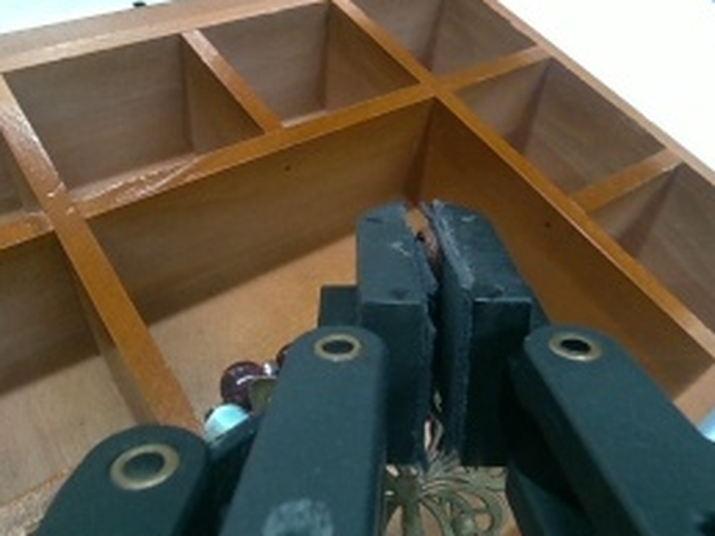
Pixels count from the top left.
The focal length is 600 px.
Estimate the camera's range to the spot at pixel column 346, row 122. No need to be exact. The depth is 19 cm.
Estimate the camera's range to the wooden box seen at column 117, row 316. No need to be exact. The depth is 13 cm.
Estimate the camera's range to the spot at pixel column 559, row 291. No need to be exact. The depth is 20 cm.
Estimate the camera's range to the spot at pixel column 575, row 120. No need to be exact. The depth is 24 cm.
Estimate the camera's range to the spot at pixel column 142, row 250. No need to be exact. The depth is 17 cm.
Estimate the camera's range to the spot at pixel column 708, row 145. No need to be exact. The depth is 31 cm.
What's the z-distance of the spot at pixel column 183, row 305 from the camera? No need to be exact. It's 19 cm away.
